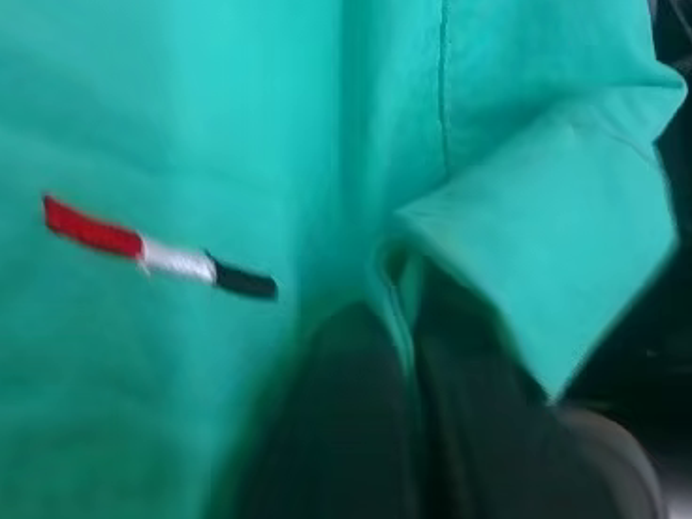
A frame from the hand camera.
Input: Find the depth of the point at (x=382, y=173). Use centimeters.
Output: 10.6 cm
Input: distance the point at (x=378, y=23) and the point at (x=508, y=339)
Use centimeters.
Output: 5.1 cm
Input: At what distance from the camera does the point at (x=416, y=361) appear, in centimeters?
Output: 7.9 cm
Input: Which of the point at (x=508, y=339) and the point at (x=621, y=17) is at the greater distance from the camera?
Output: The point at (x=621, y=17)
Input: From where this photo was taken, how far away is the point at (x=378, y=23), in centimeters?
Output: 10.9 cm
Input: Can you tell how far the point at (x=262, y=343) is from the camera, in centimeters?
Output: 8.9 cm
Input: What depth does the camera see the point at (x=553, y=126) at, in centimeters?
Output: 10.8 cm
